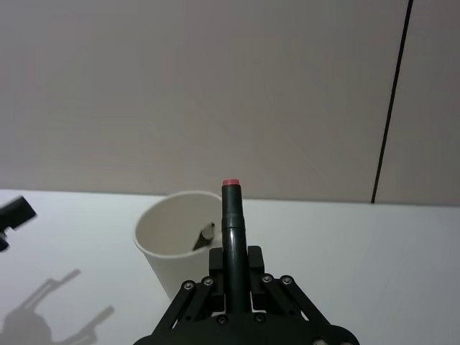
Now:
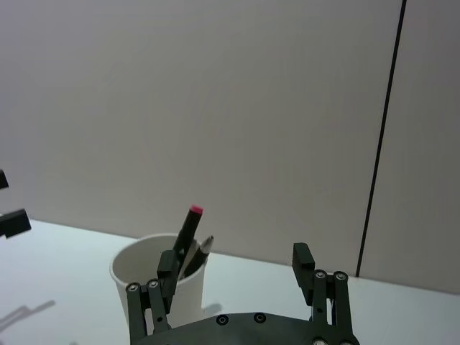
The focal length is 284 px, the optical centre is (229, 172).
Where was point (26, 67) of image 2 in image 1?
out of view
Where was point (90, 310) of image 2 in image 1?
[117, 274]
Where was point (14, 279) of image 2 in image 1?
[31, 253]
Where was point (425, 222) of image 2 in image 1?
[446, 142]
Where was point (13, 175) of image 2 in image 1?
out of view
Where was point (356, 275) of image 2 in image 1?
[372, 201]
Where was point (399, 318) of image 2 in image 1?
[417, 238]
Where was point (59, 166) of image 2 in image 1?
[44, 131]
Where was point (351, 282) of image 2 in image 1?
[367, 209]
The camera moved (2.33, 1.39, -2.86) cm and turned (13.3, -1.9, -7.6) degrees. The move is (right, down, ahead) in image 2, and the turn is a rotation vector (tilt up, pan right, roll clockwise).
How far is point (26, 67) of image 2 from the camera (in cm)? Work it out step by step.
Same point in image 1: out of view, so can't triangulate
Estimated depth ≈ 45.9 cm
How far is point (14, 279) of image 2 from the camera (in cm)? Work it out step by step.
Same point in image 1: (31, 253)
Lens distortion: small
Without the rotation = (31, 253) rotated by (-13.3, 1.9, 7.6) degrees = (14, 298)
Disparity in y = 298 − 279 = 19 px
Pixels from centre = 298 − 172 = 126 px
Depth = (focal length × move down − pixels from centre × move ahead) / disparity = (284 × 1.39 − 126 × (-2.86)) / 19 = (394.76 − (-360.36)) / 19 = 755.12 / 19 = 39.7 cm
